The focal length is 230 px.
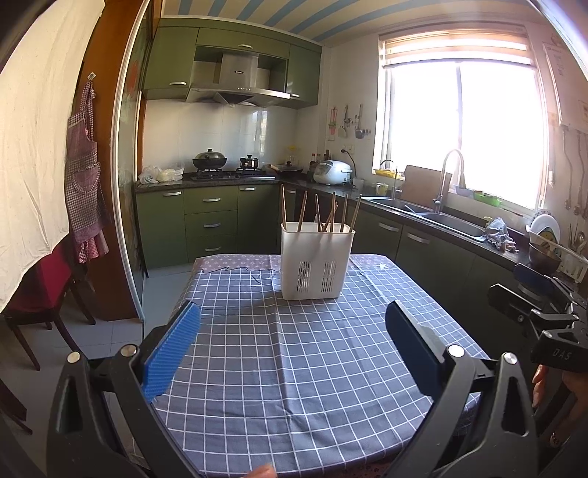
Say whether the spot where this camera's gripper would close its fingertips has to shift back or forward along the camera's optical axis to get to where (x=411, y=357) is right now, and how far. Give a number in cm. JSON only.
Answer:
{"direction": "back", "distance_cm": 5.2}

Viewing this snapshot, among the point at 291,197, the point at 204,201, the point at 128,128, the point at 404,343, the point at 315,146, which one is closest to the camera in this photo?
the point at 404,343

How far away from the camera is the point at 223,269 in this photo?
0.586 metres

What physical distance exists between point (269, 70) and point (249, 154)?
1057 millimetres

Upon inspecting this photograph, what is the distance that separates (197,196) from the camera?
1.691 meters

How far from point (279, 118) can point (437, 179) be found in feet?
6.095

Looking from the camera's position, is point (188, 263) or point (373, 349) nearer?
point (373, 349)

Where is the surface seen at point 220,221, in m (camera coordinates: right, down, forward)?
(-0.615, -0.168, 1.873)

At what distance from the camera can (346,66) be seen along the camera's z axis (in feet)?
5.678

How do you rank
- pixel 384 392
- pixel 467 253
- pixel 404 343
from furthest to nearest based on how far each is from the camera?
pixel 467 253 → pixel 384 392 → pixel 404 343

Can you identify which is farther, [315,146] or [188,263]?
[315,146]

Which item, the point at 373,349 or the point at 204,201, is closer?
the point at 373,349

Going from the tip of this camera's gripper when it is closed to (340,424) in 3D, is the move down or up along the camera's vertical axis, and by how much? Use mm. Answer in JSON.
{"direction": "down", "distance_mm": 200}

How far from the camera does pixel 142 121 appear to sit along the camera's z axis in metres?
1.568

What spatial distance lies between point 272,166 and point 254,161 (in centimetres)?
19.5

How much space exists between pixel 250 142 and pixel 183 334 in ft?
8.176

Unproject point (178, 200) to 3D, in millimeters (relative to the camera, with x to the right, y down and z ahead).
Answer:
(-906, -322, 1620)

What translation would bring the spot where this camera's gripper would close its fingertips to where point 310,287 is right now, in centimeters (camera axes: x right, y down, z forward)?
(3.9, 6.5, 34.1)

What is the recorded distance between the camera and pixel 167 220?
163.1 cm

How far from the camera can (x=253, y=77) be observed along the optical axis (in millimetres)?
1739

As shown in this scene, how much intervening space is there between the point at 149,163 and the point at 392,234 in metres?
2.166

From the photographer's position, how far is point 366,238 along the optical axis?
1.237 m

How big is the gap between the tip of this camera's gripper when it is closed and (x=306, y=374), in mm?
234

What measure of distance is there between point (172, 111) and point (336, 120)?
1.645 meters

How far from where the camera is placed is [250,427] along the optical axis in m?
0.204

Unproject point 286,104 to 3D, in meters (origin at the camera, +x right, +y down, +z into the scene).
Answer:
(-0.061, -1.519, 2.210)

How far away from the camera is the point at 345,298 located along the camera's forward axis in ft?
1.623
